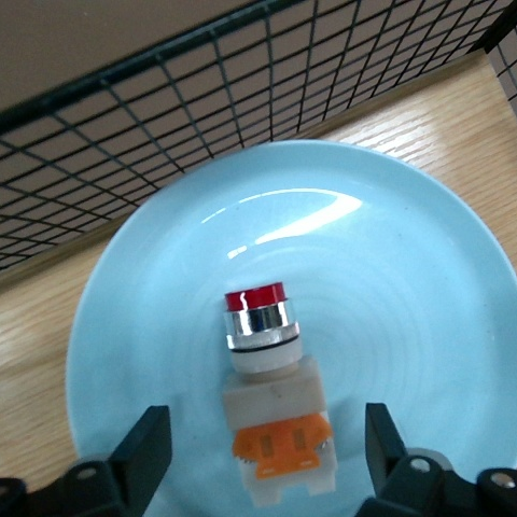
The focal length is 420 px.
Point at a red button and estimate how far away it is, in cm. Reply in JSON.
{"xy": [266, 295], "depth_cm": 16.3}
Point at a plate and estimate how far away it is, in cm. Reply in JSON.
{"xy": [403, 288], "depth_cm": 18.8}
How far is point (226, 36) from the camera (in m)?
0.090
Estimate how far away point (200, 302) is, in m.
0.177
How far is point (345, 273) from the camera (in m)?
0.185
